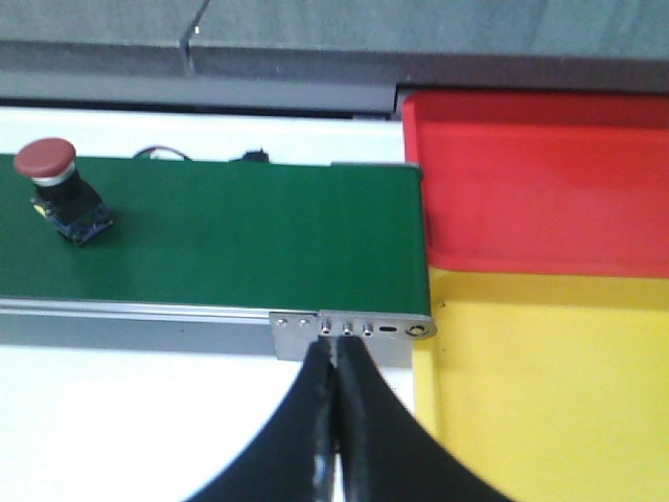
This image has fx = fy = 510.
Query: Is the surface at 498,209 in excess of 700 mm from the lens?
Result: no
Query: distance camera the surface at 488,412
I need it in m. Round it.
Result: 0.37 m
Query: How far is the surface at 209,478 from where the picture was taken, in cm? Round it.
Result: 35 cm
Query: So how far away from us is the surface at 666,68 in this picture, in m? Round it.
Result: 0.51 m
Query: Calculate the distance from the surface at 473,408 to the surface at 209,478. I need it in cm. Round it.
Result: 19 cm
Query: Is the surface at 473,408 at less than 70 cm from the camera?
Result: yes
